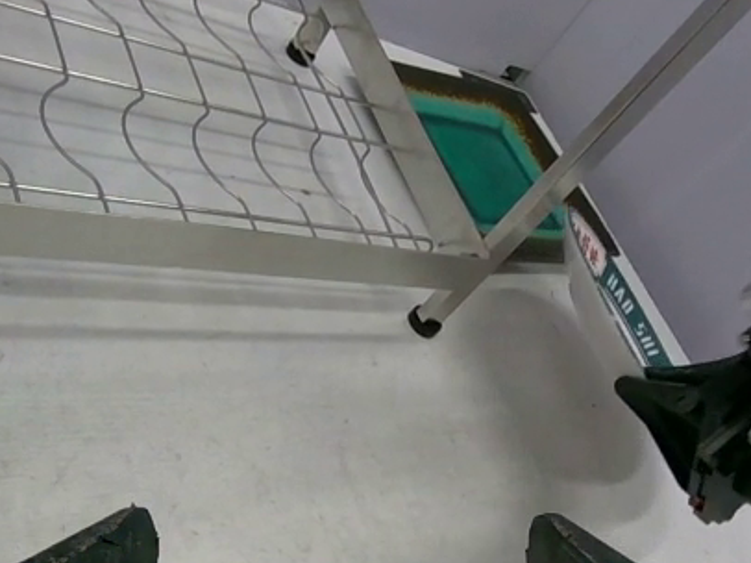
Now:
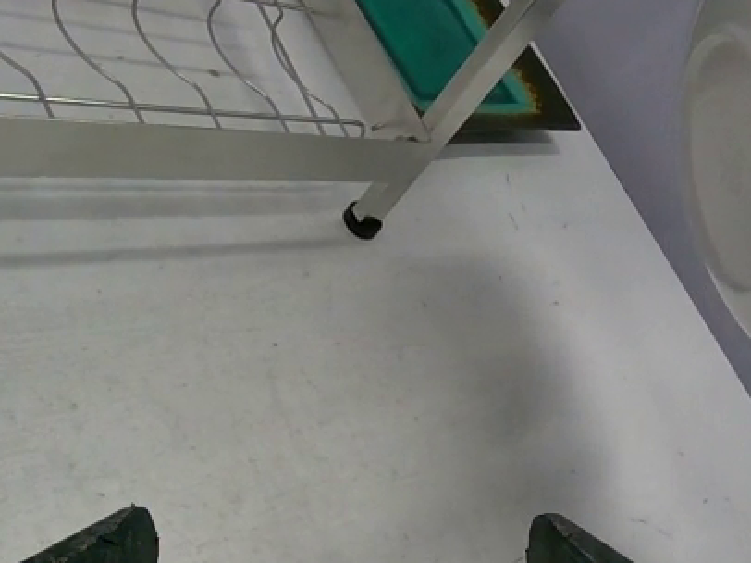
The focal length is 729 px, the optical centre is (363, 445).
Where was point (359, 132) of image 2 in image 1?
[428, 247]
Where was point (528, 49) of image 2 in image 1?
[576, 188]
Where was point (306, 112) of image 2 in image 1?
[383, 228]
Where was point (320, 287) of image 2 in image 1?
[386, 376]
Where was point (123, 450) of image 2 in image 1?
[215, 498]
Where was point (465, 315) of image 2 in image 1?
[511, 410]
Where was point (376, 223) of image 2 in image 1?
[436, 324]
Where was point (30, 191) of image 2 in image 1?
[155, 279]
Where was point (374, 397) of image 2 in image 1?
[428, 474]
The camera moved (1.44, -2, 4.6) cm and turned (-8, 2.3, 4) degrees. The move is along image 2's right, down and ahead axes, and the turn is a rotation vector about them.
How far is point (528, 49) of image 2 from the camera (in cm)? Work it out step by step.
Same point in image 1: (576, 188)
Lens distortion: small
Corrected for the turn = (576, 188) rotated by (8, -2.3, -4) degrees = (534, 56)
Parallax in y = 56 - 49 = 7 px, too small to triangulate
Depth by eye ≈ 60.0 cm
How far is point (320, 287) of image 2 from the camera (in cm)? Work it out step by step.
Same point in image 1: (386, 376)
Lens distortion: small
Corrected for the turn = (386, 376) rotated by (8, -2.3, -4) degrees = (348, 271)
Parallax in x = 348 - 320 = 28 px
Pixels from centre = 348 - 363 = -15 px
Depth = (focal length * move right - pixels from centre * move ahead) / parallax = (729 * 1.44 - (-15) * 4.6) / 28 = (1049.76 - (-69)) / 28 = 1118.76 / 28 = 40.0 cm
